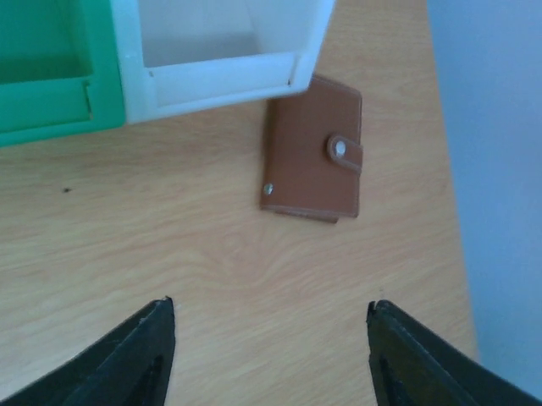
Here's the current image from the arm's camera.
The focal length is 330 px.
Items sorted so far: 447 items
Question: Is the point at [366, 385] further back in the scene than the point at [173, 163]? Answer in JSON.
Answer: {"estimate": true}

Question: Estimate the real-world distance between the white tray at [212, 71] and the point at [173, 163]. Answer in inches. Answer in JSON.
Answer: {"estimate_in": 2.6}

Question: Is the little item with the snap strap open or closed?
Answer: Closed, strap snapped down

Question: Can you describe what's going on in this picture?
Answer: A camera looks down on a wood-look surface, with two dark gripper fingers poking in at the bottom. Two plastic containers sit side by side along the top, and a small brown leather-like case lies next to them. A pale blue surface runs along the right side.

Question: depth of the point at [270, 175]
Answer in inches. Answer in JSON.
Answer: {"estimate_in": 9.2}

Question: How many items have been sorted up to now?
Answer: 447 items

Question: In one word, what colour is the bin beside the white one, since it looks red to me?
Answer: Green

